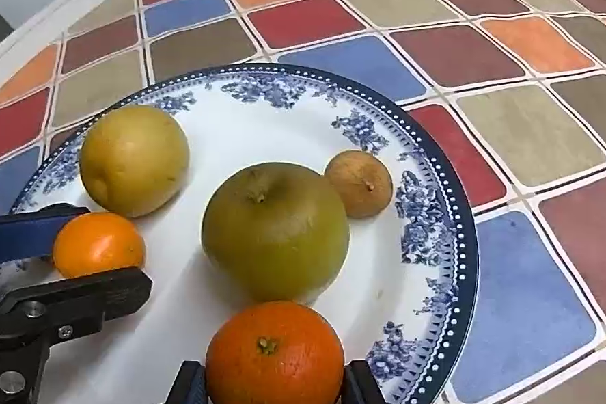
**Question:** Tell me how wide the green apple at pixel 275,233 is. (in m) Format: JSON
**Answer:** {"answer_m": 0.047}

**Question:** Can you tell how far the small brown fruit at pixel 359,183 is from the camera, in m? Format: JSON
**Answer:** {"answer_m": 0.153}

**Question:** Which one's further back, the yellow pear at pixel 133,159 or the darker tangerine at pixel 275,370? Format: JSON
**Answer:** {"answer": "yellow pear"}

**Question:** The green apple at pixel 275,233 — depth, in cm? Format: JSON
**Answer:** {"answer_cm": 12.3}

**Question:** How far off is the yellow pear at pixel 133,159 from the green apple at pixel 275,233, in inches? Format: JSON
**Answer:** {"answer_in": 2.8}

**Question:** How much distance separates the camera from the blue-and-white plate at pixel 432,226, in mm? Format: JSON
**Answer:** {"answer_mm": 153}

